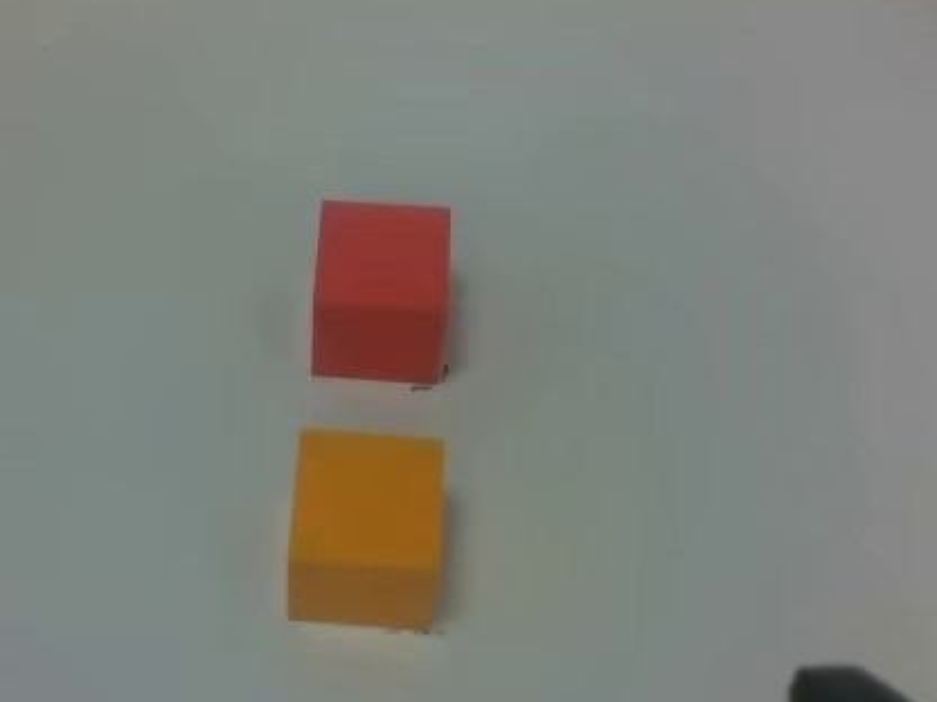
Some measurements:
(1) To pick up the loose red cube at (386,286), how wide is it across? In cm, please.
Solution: Approximately 4.0 cm.
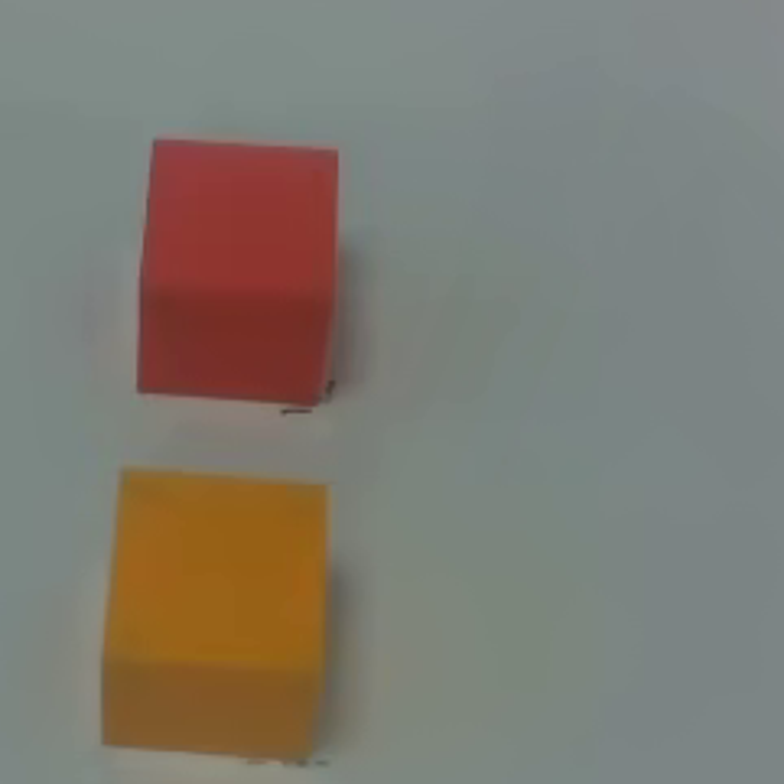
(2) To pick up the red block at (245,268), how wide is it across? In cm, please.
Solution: Approximately 4.0 cm.
